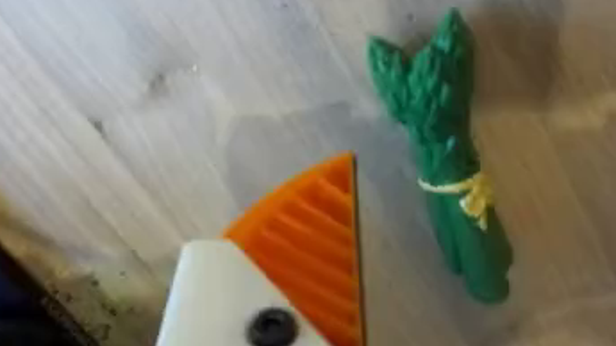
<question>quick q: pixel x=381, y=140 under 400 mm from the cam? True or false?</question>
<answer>true</answer>
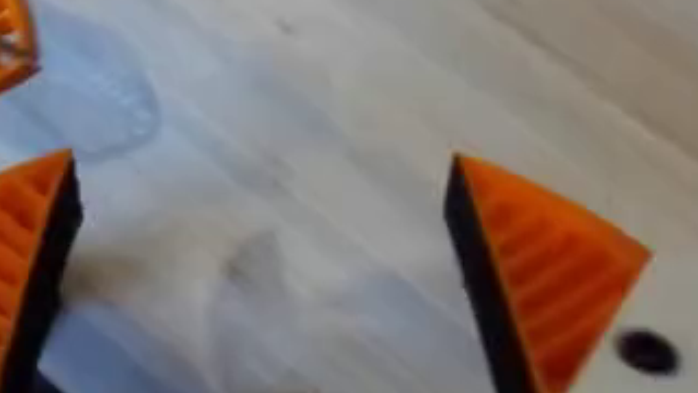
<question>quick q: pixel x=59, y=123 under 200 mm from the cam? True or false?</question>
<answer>false</answer>
